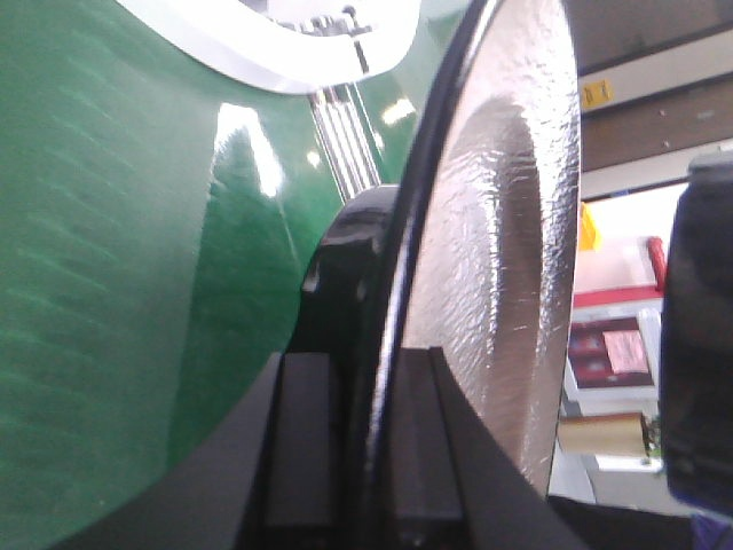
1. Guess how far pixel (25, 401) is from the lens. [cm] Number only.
27.6
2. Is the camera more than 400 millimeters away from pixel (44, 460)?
no
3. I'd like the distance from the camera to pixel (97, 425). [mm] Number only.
306
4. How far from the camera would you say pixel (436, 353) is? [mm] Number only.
107
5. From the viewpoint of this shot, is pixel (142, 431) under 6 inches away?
no
